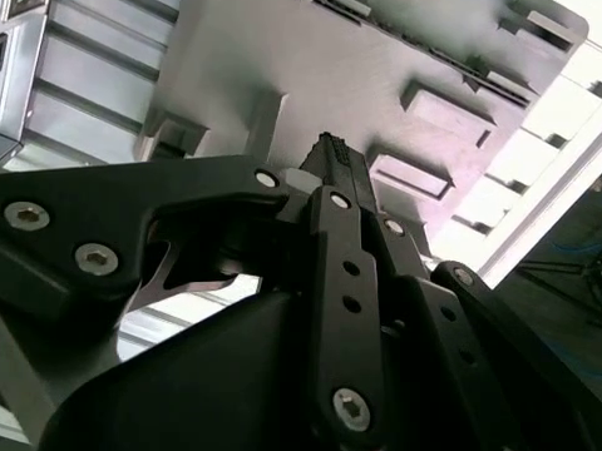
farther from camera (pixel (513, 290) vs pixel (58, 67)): Pixel (513, 290)
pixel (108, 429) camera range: 57 mm
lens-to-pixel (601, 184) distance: 1205 mm
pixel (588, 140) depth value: 320 mm
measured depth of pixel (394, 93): 301 mm
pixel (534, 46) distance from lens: 282 mm
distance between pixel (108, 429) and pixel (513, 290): 1556 mm
